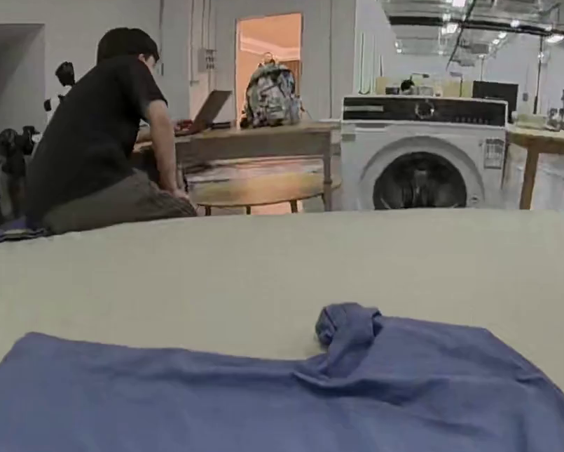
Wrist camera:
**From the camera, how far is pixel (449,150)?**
That's 131.1 cm.

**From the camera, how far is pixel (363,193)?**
That's 147.1 cm.

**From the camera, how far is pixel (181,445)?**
That's 30.1 cm.

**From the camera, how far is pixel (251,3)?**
That's 625.6 cm.

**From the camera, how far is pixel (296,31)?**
That's 644.9 cm.

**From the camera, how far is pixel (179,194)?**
That's 138.0 cm.

